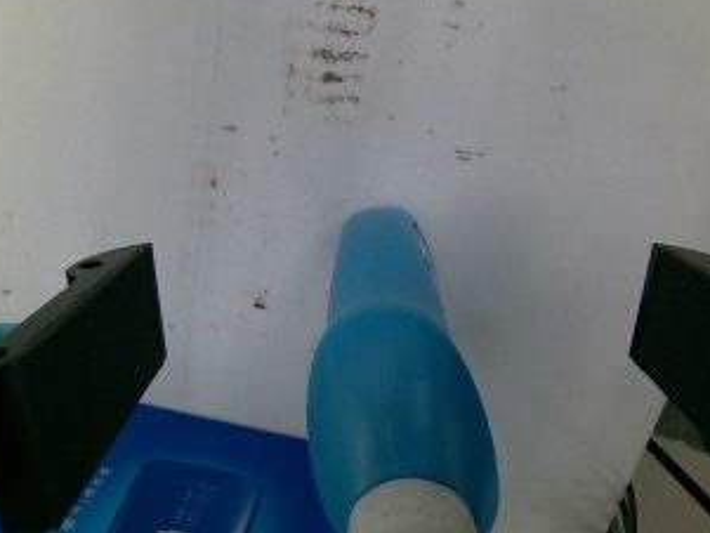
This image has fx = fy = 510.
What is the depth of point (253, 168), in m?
0.282
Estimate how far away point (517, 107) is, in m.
0.269
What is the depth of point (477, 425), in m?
0.141
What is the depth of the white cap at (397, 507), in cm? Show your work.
Physical size ≈ 2.8 cm
Endpoints: (355, 507), (465, 507)
Apparent size = 465 − 355 = 110 px
Depth = focal length × physical size / apparent size = 510 × 2.8 / 110 = 13.0 cm
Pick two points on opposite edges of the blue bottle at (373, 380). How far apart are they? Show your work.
Physical size ≈ 4.4 cm
Endpoints: (310, 391), (463, 365)
Apparent size = √((463 − 310)² + (391 − 365)²) = 155 px
